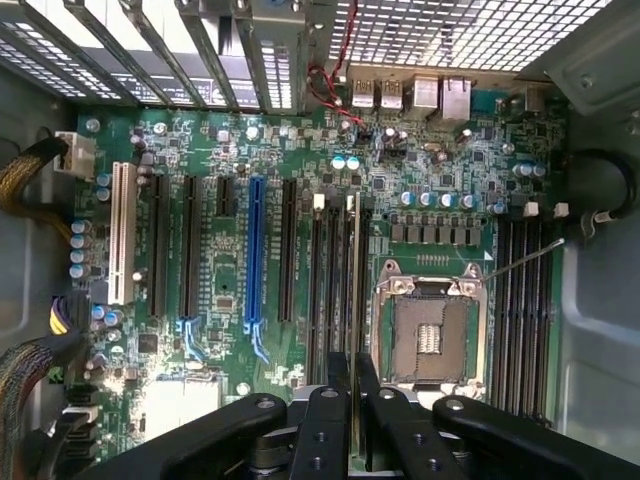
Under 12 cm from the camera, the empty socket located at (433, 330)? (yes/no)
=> no
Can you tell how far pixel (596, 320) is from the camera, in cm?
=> roughly 23.9 cm
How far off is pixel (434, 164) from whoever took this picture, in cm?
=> roughly 26.0 cm
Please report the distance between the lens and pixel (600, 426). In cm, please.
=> roughly 23.1 cm
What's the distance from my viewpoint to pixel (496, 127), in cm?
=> roughly 26.4 cm
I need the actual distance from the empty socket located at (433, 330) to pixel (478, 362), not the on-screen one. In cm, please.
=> roughly 3.9 cm
